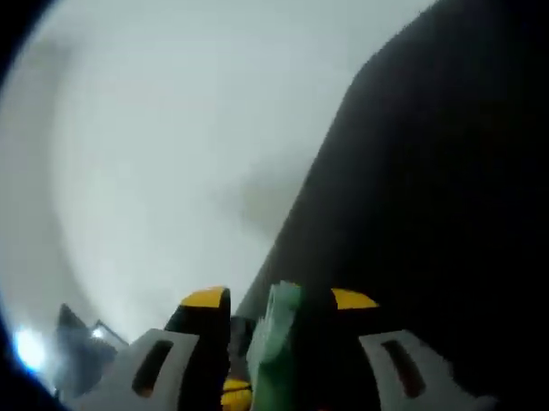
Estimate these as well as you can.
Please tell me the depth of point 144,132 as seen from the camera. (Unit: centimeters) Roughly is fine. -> About 47 cm
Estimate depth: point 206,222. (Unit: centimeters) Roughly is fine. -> About 57 cm
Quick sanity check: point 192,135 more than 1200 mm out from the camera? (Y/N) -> N
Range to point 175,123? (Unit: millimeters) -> About 466 mm
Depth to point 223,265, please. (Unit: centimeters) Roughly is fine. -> About 63 cm
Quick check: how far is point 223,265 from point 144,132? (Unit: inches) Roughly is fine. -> About 21 in
